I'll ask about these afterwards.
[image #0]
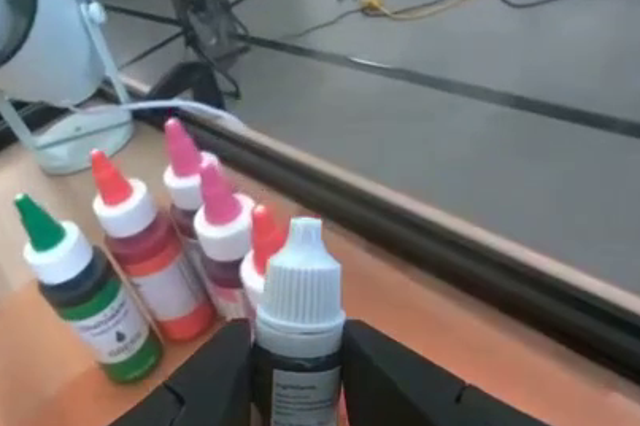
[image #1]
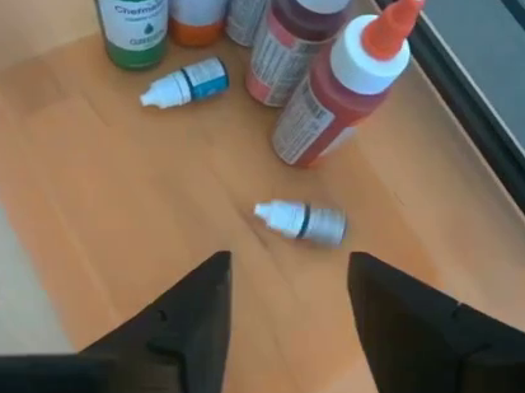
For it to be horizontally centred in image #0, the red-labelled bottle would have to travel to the right.
